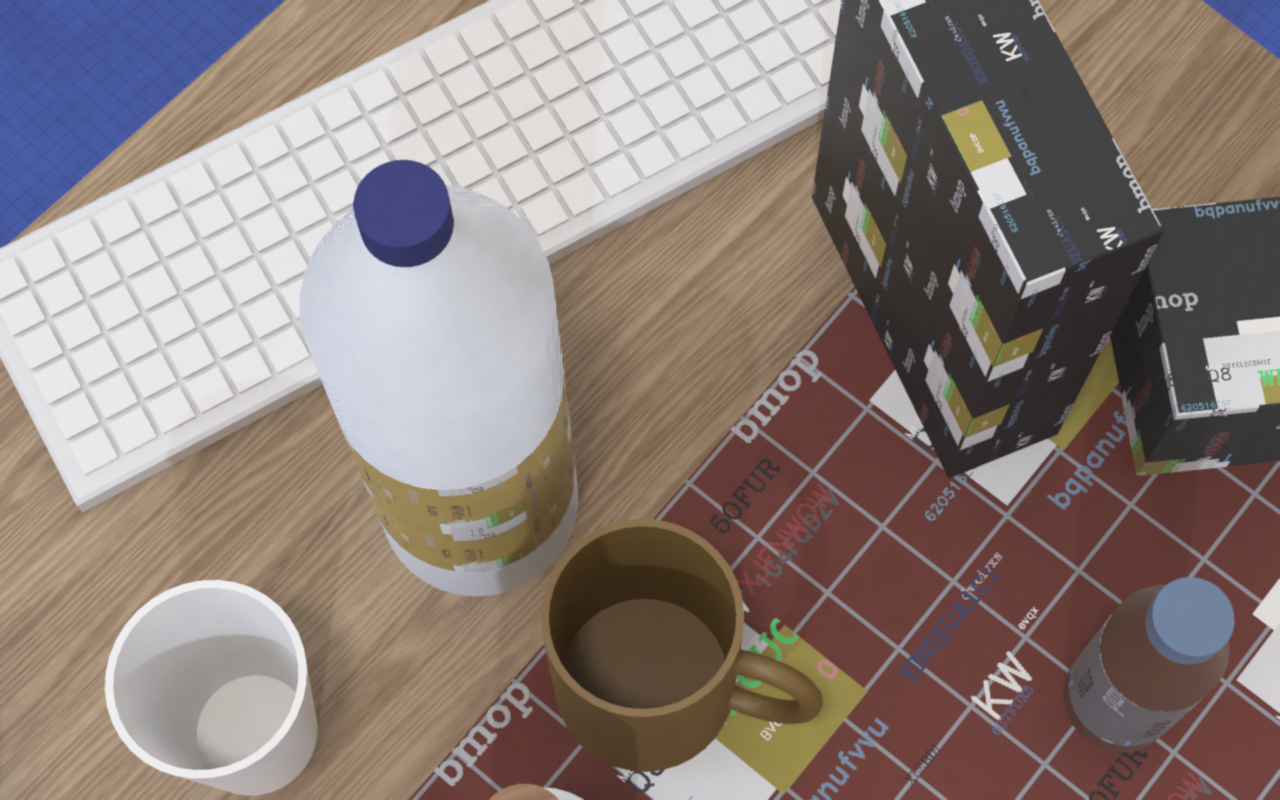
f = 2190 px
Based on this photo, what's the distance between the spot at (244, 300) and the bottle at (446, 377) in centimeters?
28.7 centimeters
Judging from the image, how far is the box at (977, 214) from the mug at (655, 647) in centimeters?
26.1 centimeters
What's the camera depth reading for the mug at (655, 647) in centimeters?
94.4 centimeters
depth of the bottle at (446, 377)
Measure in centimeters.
72.7 centimeters
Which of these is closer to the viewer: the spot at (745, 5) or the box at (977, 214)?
the box at (977, 214)
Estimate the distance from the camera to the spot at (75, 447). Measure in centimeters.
96.5 centimeters
